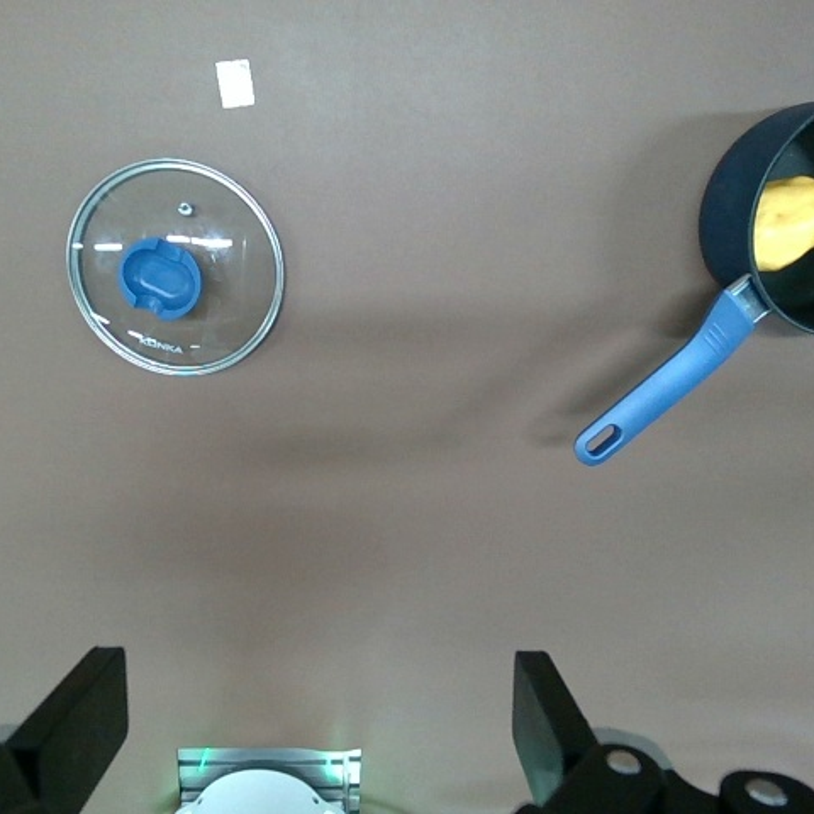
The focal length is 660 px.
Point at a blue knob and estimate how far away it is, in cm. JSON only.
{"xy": [158, 275], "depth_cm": 47.4}
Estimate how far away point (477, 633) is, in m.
0.650
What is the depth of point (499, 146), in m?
0.503
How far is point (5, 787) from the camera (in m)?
0.097
